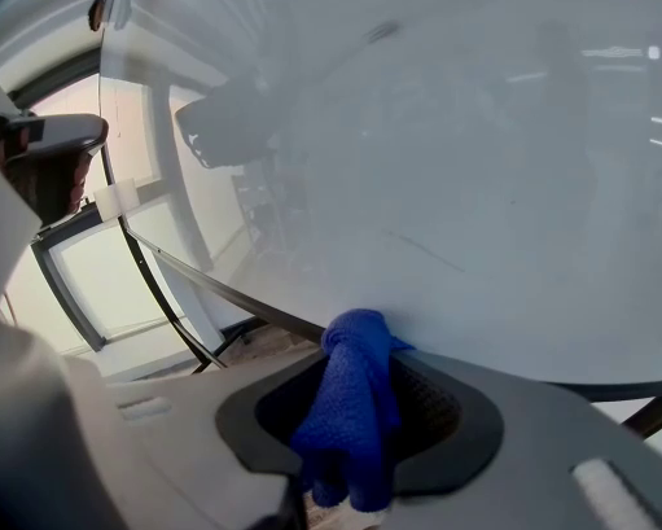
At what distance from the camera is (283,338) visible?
114.0 centimetres

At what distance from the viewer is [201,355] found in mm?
935

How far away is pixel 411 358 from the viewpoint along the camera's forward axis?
0.280 ft

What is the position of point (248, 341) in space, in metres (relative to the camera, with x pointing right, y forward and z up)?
(-0.500, 1.129, -0.457)

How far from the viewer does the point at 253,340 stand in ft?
3.726

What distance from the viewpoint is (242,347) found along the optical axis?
43.08 inches

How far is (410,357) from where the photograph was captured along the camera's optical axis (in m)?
0.087

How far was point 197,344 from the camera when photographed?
73.4 centimetres

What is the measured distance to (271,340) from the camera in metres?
1.134

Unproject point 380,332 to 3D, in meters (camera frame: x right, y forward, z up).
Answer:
(0.024, 0.095, -0.034)

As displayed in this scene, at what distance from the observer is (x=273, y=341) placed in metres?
1.129

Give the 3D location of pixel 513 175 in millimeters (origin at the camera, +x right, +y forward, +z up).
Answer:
(64, 47, 31)
